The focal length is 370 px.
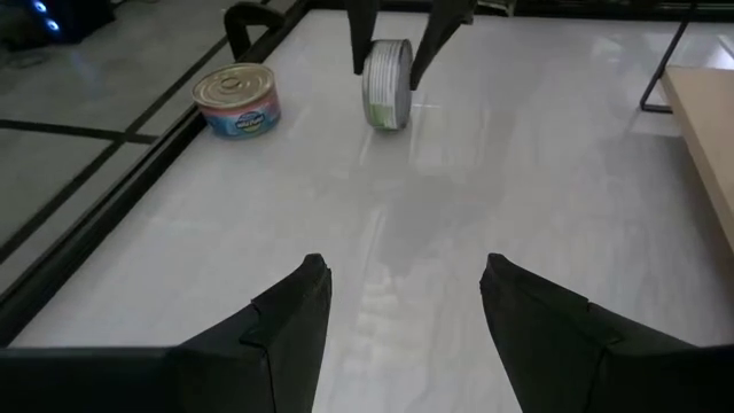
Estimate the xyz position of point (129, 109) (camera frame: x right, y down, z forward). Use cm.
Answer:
(-133.2, -55.6, 202.9)

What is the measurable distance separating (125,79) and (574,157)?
2.669m

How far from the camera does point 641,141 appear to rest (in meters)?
0.362

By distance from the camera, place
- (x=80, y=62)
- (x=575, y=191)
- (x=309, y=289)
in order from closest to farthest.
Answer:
(x=309, y=289), (x=575, y=191), (x=80, y=62)

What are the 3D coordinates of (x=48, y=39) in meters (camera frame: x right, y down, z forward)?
(-2.330, -1.237, 2.664)

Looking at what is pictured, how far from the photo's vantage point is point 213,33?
2.628 m

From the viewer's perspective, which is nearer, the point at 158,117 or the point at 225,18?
the point at 225,18

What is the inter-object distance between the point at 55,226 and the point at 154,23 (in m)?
2.058

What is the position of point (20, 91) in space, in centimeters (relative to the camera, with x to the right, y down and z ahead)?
(-214.1, -72.8, 224.9)

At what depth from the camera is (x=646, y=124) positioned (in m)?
0.379

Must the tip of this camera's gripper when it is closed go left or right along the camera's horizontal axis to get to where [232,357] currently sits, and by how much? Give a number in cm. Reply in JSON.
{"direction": "left", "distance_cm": 2.8}

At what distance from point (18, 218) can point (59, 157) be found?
1.282ft

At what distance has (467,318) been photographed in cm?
25.3

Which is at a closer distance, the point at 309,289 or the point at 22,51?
the point at 309,289

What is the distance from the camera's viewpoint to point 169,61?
7.806 ft

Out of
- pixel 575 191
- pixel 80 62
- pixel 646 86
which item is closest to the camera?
pixel 575 191

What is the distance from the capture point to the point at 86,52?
2566 millimetres

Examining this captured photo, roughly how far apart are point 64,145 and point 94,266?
6.778 feet

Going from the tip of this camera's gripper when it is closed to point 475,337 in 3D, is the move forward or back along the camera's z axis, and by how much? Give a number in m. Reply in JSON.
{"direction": "forward", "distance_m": 0.134}

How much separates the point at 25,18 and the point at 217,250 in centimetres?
355.3

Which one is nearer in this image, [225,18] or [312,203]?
[312,203]

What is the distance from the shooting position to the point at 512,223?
1.000 feet

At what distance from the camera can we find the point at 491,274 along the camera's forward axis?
3.75 inches

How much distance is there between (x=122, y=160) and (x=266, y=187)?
5.802 feet

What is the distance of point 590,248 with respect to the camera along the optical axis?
28.4 cm

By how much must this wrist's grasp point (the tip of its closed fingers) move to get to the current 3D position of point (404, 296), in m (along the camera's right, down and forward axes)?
(0.014, 0.043, 0.157)

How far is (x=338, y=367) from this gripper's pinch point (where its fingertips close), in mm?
153
